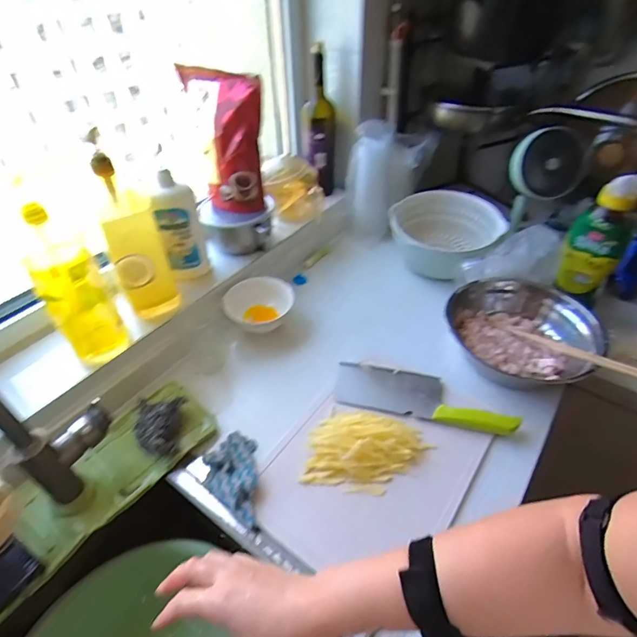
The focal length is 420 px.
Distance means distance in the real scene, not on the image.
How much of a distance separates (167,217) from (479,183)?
817mm

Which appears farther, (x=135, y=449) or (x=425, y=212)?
(x=425, y=212)

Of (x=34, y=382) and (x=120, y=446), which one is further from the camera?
(x=34, y=382)

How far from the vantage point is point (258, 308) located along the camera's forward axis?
2.724 feet

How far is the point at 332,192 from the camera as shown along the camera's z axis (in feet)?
3.507

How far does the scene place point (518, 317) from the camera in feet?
2.644

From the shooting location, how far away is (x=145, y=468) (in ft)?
1.939

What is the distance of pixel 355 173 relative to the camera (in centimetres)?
98.0

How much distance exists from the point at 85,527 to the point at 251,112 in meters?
0.661

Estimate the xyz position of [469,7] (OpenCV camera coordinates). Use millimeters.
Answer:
(269, -555, 751)

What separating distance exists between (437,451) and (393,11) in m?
0.857

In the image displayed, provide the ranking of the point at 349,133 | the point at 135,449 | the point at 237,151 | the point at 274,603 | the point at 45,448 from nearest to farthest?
the point at 274,603 < the point at 45,448 < the point at 135,449 < the point at 237,151 < the point at 349,133

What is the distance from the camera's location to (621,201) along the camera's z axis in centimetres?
67.5

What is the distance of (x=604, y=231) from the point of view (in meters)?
0.735

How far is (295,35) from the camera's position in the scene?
877 millimetres

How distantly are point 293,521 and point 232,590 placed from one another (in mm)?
187

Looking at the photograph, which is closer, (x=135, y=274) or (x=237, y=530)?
(x=237, y=530)

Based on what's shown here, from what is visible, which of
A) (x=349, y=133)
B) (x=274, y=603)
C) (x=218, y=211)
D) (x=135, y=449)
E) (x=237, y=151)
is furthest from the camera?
(x=349, y=133)

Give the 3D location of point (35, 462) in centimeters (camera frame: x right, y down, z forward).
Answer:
(-33.5, 17.0, 49.8)

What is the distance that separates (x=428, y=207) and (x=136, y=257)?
0.656 metres

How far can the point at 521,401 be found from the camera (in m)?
0.663

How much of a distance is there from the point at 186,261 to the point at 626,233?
2.587ft

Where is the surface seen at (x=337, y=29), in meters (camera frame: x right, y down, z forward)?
(0.037, -0.581, 0.847)
